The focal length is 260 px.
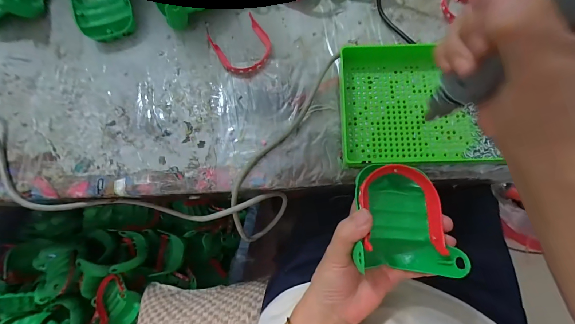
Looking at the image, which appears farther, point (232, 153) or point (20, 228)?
point (20, 228)

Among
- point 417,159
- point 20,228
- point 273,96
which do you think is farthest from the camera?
point 20,228

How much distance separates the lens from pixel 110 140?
34.8 centimetres

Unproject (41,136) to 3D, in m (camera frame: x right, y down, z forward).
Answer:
(-0.320, -0.033, 0.347)

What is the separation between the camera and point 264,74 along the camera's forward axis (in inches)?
14.17

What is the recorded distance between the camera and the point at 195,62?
0.369 m

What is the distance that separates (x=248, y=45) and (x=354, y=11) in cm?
16.3

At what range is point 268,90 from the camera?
35.3cm

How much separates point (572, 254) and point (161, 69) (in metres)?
0.462

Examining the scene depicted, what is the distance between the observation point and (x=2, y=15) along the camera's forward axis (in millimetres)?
378

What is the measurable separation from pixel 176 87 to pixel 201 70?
0.136 ft

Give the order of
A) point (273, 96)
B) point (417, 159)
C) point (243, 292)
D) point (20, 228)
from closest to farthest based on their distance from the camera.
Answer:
point (417, 159) → point (273, 96) → point (243, 292) → point (20, 228)

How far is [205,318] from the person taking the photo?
446 mm

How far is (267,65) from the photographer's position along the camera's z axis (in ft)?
1.191

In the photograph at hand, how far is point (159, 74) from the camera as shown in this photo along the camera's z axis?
0.368m

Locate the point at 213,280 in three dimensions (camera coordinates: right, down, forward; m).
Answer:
(-0.174, 0.279, 0.626)

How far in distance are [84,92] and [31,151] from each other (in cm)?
9.7

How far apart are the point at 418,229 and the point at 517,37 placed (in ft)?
0.589

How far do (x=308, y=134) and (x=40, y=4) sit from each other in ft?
1.417

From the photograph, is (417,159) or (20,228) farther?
(20,228)

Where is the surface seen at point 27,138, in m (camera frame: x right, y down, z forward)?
(-0.338, -0.031, 0.347)

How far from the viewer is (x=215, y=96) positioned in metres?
0.356

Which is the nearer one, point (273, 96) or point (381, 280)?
point (381, 280)
